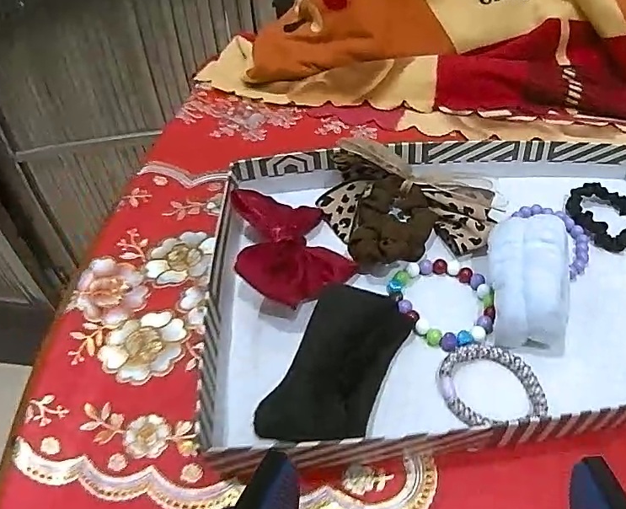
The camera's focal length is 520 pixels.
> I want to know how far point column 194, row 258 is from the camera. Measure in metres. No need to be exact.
0.38 metres
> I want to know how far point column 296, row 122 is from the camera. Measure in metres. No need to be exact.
0.49 metres
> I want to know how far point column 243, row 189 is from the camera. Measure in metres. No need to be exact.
0.40 metres
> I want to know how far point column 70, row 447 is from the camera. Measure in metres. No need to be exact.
0.28 metres
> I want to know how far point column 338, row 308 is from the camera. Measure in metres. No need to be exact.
0.29 metres
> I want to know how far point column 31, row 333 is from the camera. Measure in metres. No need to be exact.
1.44 metres
